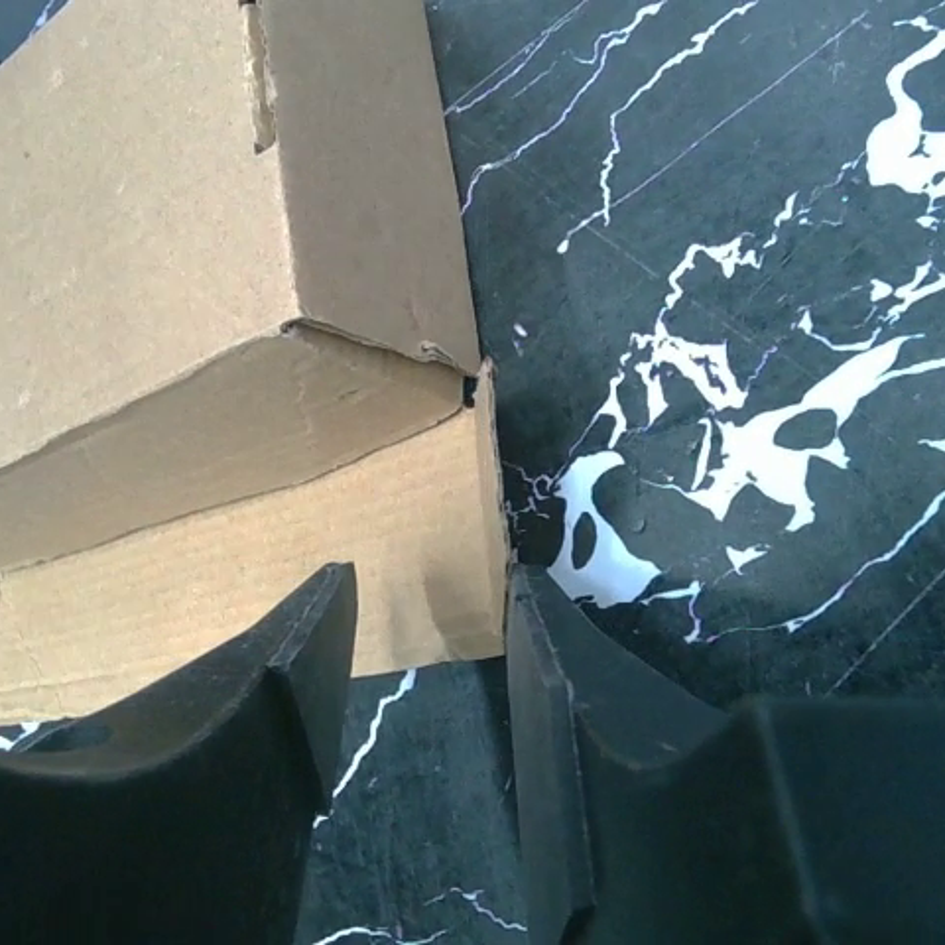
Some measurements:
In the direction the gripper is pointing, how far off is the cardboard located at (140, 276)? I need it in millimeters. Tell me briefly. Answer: About 41mm, forward only.
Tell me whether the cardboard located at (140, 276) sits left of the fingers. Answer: yes
